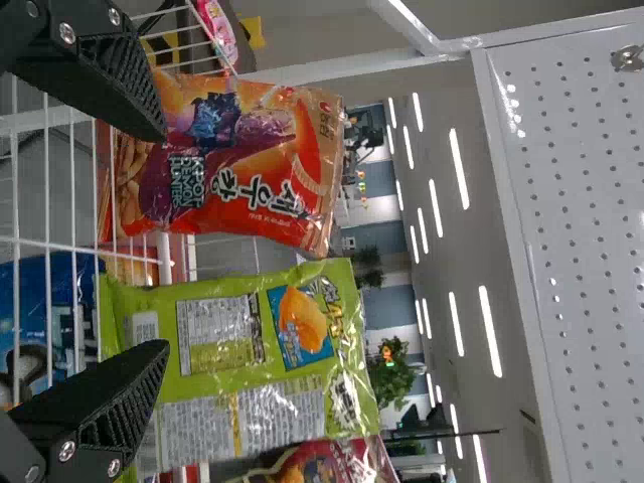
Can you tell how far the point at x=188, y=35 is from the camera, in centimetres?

108.8 cm

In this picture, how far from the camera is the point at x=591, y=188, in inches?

14.4 in

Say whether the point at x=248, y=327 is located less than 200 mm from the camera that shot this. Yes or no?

no

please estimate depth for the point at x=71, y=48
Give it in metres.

0.099 m

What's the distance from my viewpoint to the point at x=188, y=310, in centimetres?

30.9 cm

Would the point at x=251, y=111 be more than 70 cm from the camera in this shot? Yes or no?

no

